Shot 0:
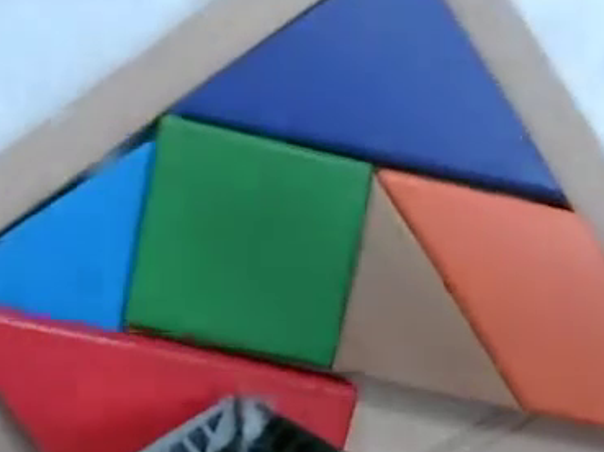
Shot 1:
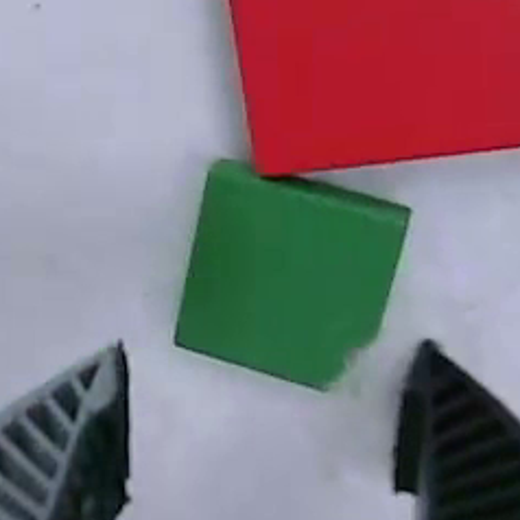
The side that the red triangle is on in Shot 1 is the right.
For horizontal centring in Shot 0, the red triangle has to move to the right.
